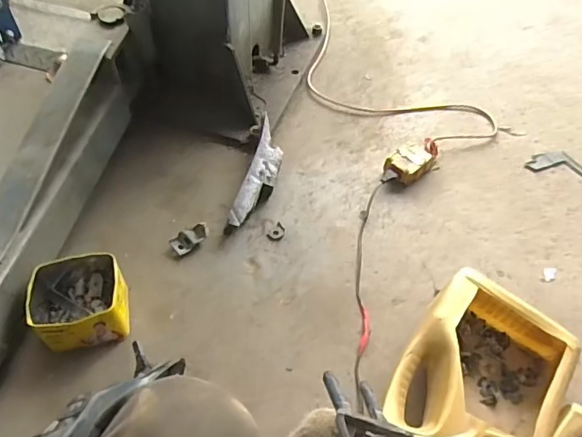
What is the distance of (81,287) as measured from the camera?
2.711ft

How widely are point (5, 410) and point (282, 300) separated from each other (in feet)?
1.49

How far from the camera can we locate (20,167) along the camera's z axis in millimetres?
818

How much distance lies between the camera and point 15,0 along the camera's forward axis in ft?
4.68

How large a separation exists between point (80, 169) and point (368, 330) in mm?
597

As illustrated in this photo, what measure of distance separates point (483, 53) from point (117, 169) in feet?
3.25

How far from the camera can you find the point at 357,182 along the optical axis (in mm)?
1030

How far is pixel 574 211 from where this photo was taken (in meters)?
1.00

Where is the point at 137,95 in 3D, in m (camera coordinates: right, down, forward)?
(-0.343, -0.274, 1.085)

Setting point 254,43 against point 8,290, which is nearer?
point 8,290

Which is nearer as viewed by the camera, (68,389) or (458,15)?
(68,389)

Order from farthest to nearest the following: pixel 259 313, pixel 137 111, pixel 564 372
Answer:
pixel 137 111, pixel 259 313, pixel 564 372

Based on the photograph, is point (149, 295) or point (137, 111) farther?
point (137, 111)

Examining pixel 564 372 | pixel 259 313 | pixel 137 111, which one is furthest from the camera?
pixel 137 111

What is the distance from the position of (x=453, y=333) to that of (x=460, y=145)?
1.801 ft

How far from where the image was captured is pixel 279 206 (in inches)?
38.72

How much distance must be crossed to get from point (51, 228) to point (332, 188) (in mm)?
536

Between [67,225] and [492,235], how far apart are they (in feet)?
2.61

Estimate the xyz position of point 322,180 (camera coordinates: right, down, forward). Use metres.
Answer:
(0.065, -0.080, 1.031)

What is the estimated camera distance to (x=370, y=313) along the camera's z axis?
2.771 ft

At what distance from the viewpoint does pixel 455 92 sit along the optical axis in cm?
121.8

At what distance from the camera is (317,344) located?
80.3cm

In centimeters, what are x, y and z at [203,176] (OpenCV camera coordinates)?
(-18.4, -8.9, 102.3)
